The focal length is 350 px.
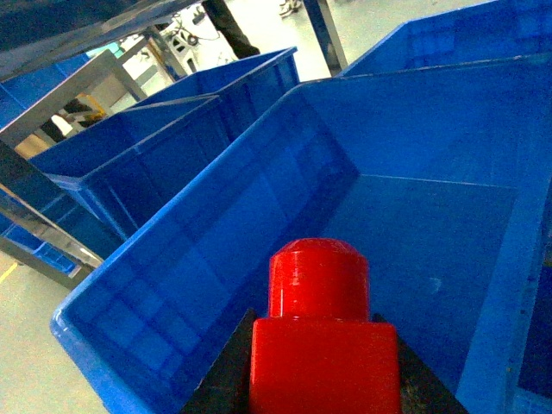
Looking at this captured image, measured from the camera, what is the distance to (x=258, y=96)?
0.875 metres

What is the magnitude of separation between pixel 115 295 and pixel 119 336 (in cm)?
4.1

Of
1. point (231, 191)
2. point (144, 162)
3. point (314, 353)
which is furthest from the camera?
point (144, 162)

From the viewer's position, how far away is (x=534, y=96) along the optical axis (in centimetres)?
36.5

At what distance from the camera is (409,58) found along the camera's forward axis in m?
0.788

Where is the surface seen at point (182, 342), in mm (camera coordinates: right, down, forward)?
(-112, 145, 393)

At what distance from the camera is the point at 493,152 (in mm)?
417

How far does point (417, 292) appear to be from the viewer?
0.367 m

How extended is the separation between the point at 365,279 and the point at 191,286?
0.343m

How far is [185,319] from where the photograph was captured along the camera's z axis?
1.298 feet

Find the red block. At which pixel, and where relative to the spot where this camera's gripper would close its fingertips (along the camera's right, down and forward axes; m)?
(323, 344), offset (0.000, 0.004, -0.029)

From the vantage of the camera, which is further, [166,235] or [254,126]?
[254,126]

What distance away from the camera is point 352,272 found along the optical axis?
0.087m

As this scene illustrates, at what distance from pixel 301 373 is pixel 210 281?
14.38 inches

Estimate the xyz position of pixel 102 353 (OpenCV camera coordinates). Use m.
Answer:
(-0.137, 0.105, 0.264)

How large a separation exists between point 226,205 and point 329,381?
0.371 metres

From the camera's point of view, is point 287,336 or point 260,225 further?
point 260,225

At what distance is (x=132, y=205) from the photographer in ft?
2.081
